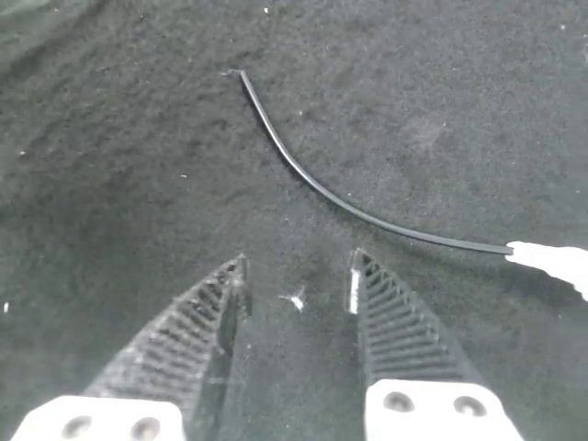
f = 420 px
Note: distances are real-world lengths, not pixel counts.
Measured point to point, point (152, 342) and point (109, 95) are 0.108 m apart.
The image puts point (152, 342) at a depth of 0.091 m.
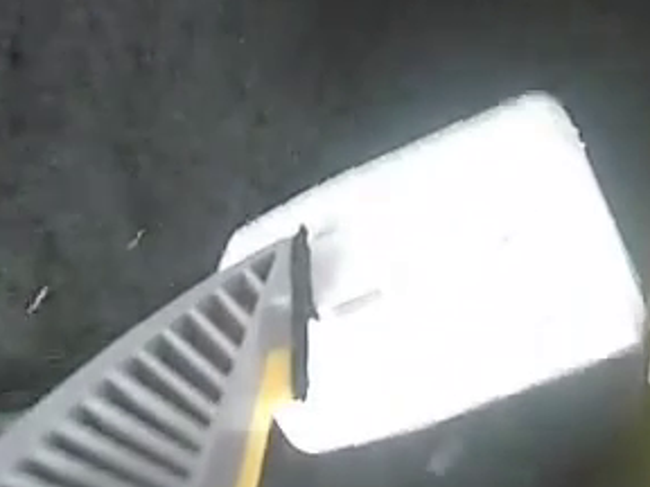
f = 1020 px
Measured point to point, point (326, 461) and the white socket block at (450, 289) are 0.044 m apart.
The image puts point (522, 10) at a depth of 0.129 m.
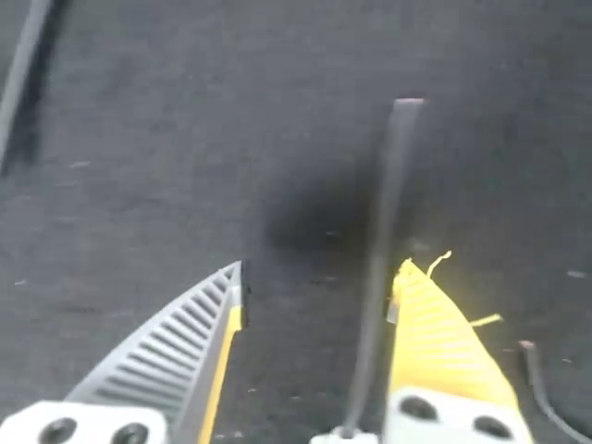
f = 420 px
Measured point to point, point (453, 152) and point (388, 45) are 0.037 m apart.
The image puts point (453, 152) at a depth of 0.123 m.
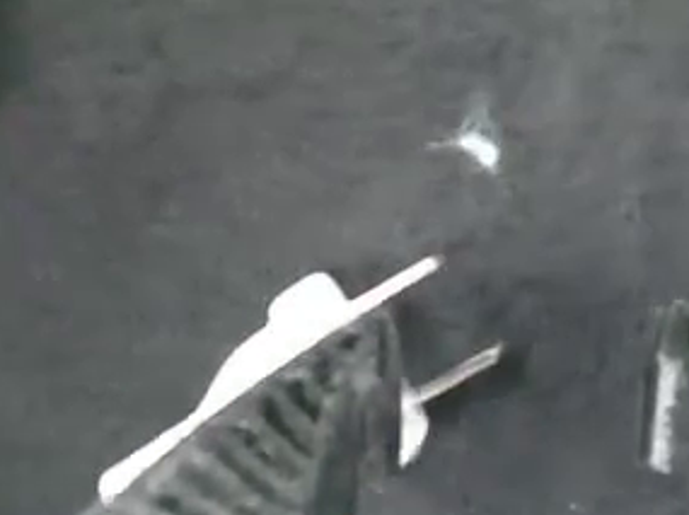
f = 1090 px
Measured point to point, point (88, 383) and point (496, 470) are 0.053 m apart.
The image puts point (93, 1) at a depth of 0.137 m.
